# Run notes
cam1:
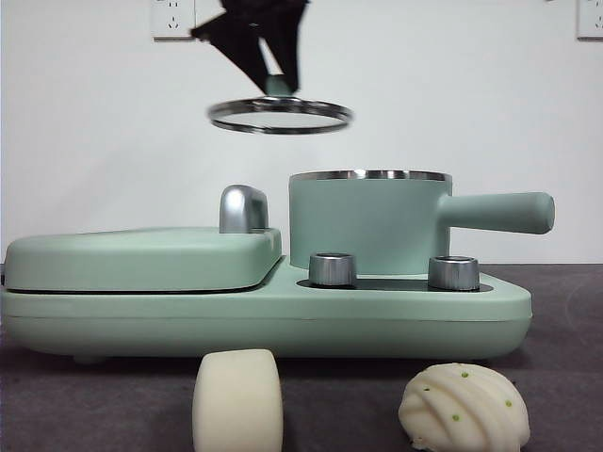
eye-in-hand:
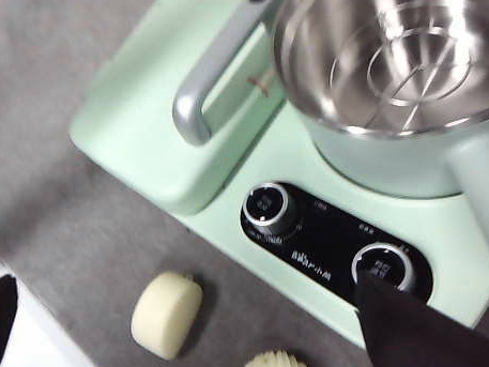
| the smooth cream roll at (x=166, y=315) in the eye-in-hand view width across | 5 centimeters |
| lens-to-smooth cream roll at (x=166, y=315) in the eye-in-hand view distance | 37 centimeters |
